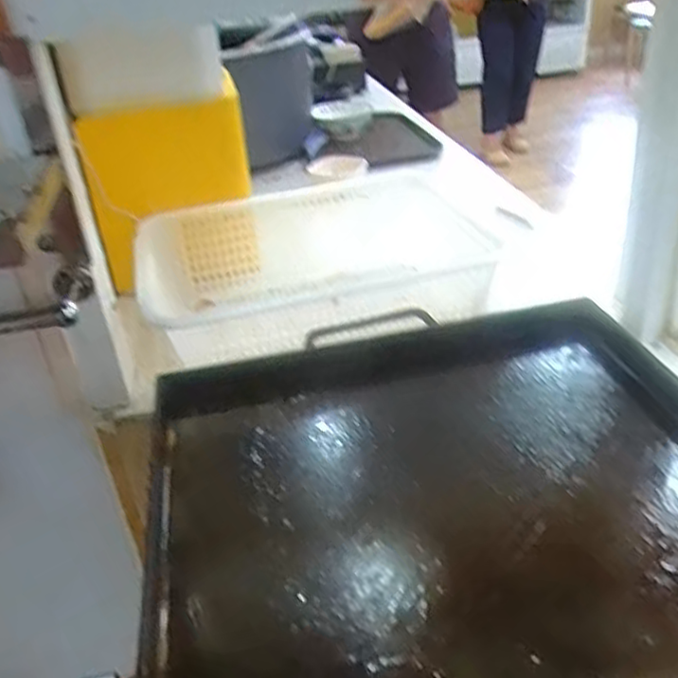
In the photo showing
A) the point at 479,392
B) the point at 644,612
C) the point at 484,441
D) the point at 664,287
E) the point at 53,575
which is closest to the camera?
the point at 644,612

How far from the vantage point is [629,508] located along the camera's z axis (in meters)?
0.564

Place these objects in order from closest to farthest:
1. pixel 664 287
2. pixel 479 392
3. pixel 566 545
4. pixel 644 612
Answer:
pixel 644 612
pixel 566 545
pixel 479 392
pixel 664 287

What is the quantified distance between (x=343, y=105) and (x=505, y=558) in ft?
4.850

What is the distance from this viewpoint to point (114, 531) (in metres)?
1.039

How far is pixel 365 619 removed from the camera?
49.9 centimetres

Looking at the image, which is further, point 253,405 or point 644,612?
point 253,405

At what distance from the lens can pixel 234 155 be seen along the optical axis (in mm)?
1171

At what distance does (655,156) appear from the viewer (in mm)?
758

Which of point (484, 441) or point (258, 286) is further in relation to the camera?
point (258, 286)

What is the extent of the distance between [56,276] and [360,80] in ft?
5.027

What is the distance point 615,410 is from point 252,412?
386mm

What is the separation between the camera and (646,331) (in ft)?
2.757

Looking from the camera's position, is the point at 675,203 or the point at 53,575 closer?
the point at 675,203

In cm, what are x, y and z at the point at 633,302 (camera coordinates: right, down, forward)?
(35.1, -4.4, 84.0)

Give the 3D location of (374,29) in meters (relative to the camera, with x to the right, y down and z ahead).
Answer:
(0.124, -1.082, 2.463)

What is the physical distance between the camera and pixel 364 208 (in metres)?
1.062

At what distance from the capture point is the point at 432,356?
811 mm

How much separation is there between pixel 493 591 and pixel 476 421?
0.194 metres

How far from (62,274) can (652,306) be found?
66.3 centimetres

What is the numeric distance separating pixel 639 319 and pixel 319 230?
47.9 cm

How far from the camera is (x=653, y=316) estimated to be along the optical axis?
2.737 ft

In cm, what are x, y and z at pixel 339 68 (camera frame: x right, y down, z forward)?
(0.1, -77.2, 201.1)
